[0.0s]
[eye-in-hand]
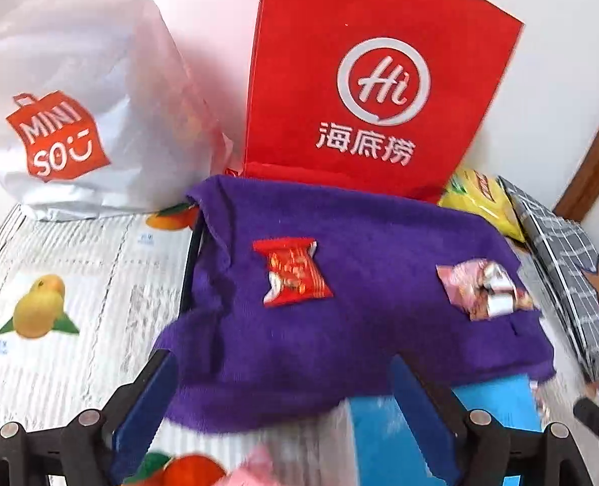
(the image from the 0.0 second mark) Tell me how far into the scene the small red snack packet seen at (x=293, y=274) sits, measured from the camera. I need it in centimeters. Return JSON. {"value_cm": 23.8}
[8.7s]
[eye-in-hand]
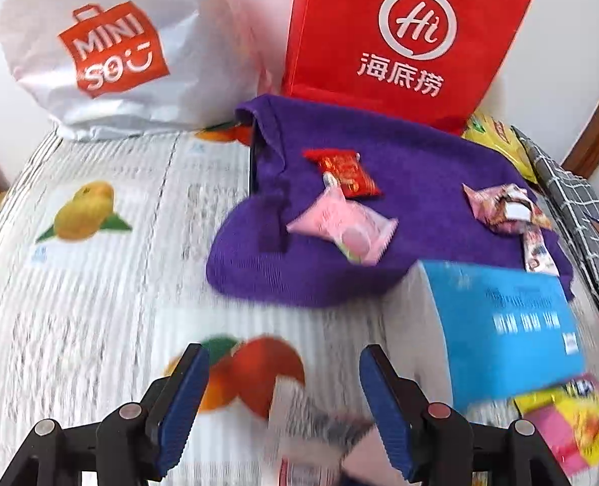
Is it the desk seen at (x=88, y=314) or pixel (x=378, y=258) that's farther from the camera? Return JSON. {"value": "pixel (x=378, y=258)"}
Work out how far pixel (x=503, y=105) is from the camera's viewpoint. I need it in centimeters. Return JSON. {"value_cm": 42.9}
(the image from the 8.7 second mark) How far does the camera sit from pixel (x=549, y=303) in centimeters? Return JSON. {"value_cm": 16.5}
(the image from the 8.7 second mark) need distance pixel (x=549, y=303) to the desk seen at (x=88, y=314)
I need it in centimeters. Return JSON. {"value_cm": 31.6}
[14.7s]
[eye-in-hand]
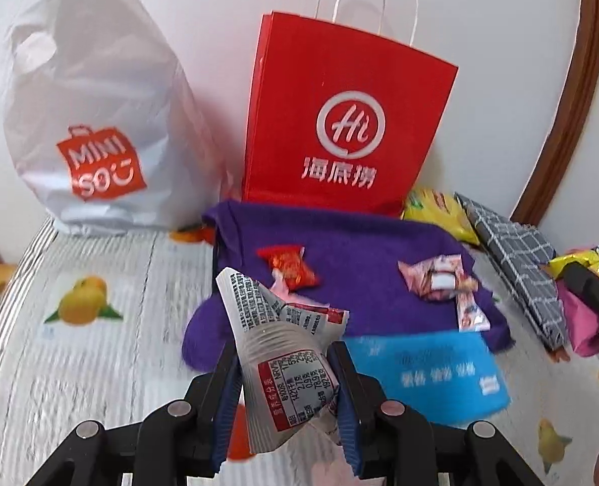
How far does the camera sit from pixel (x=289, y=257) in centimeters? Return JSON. {"value_cm": 33.4}
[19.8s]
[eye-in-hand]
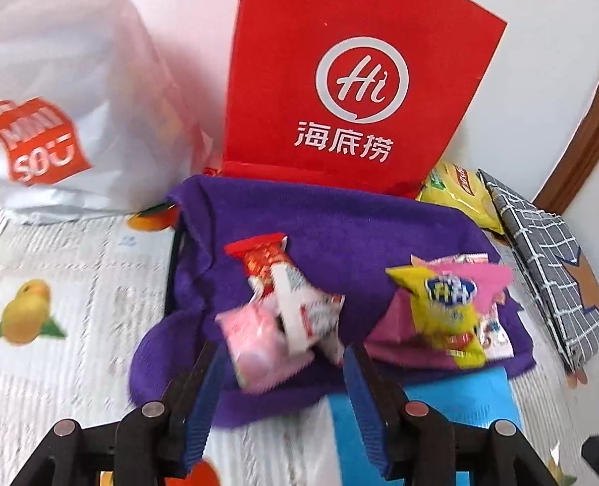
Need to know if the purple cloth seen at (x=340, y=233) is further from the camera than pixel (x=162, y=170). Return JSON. {"value": true}
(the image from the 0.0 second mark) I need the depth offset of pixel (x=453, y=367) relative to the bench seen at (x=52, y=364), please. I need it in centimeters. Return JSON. {"value_cm": 6.6}
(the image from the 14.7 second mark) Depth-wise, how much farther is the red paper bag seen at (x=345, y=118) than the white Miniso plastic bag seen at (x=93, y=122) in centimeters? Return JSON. {"value_cm": 10.8}
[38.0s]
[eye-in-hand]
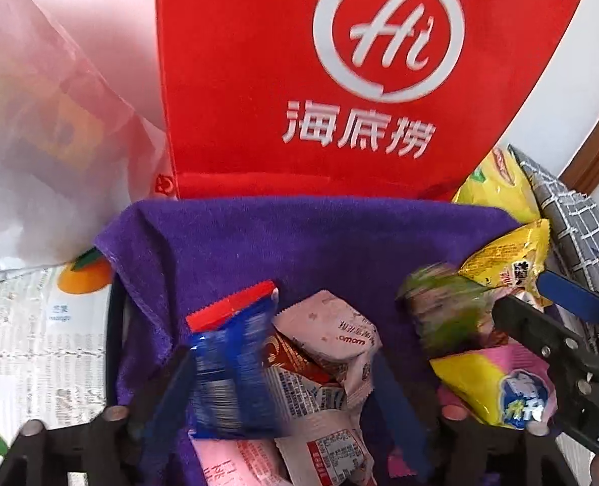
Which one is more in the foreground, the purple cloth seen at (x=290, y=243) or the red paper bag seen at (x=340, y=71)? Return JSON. {"value": "red paper bag"}
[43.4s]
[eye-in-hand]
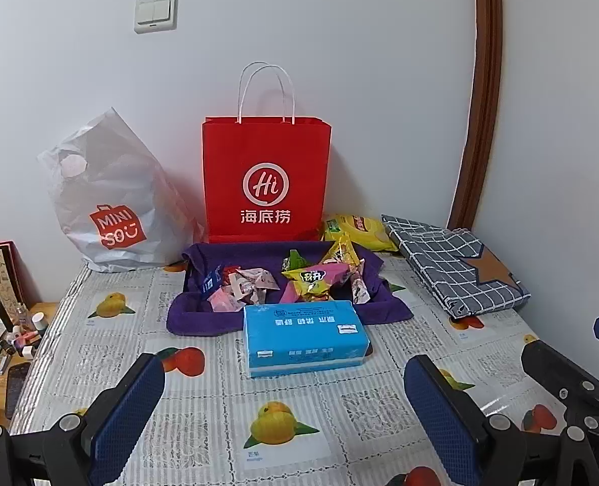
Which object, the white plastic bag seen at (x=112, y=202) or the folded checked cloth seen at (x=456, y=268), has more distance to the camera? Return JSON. {"value": "folded checked cloth"}
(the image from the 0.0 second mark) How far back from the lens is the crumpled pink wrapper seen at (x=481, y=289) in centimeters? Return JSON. {"value_cm": 24.4}
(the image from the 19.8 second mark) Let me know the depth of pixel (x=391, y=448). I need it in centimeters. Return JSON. {"value_cm": 6.0}
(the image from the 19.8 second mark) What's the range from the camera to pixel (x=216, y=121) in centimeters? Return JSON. {"value_cm": 35.7}
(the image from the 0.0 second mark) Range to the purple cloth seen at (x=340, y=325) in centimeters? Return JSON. {"value_cm": 23.8}
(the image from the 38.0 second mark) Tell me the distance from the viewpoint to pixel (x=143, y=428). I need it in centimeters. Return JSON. {"value_cm": 6.1}
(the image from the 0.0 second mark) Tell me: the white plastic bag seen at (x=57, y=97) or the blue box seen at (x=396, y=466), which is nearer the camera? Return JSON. {"value": "blue box"}
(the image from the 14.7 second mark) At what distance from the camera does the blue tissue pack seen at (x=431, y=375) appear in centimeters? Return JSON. {"value_cm": 20.6}
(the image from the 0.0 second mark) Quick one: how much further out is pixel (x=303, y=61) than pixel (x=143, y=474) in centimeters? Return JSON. {"value_cm": 9.0}
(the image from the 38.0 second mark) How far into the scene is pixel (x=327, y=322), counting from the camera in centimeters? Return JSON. {"value_cm": 16.7}
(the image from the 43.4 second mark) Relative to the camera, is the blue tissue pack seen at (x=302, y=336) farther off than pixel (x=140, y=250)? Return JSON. {"value": false}
